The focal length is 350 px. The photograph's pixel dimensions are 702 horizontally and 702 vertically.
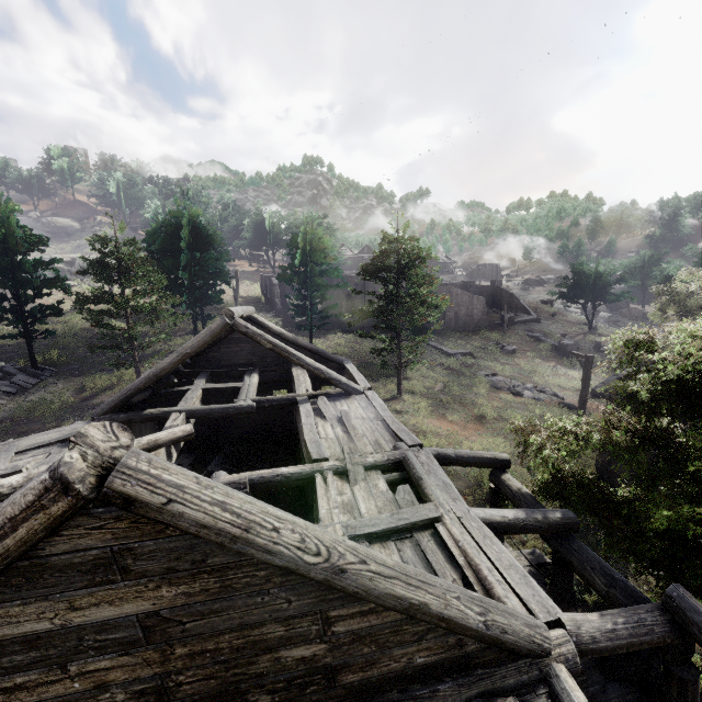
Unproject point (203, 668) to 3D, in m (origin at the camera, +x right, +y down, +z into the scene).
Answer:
(-1.36, 2.92, 3.22)

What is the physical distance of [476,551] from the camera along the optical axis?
5.67 metres

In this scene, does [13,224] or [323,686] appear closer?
[323,686]

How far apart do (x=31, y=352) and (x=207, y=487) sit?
89.4 ft

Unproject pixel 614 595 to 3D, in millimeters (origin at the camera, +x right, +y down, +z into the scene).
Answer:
(4439, 4107, 5906)

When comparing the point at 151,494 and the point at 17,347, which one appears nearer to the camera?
the point at 151,494

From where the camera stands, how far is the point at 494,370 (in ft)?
104

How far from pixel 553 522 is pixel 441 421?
1360cm

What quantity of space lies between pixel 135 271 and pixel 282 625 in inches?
788

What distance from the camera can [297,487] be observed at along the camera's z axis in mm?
14820

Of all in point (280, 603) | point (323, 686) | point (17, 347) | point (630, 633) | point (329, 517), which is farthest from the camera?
point (17, 347)

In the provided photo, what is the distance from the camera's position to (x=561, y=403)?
2377 cm

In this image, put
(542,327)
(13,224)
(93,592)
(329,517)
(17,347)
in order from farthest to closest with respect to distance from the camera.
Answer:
(542,327), (17,347), (13,224), (329,517), (93,592)

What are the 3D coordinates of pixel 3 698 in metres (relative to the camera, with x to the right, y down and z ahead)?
(-2.85, 2.85, 2.88)

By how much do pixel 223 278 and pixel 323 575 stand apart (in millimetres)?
29261

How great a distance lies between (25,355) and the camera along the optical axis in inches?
1011

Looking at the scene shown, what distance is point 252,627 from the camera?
323 cm

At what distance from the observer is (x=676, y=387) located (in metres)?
6.74

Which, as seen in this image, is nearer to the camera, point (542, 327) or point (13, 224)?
point (13, 224)

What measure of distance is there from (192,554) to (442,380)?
83.4ft

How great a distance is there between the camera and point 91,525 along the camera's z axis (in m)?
2.69

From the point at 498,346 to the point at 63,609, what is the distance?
138 ft

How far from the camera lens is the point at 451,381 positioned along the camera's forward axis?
89.5 feet
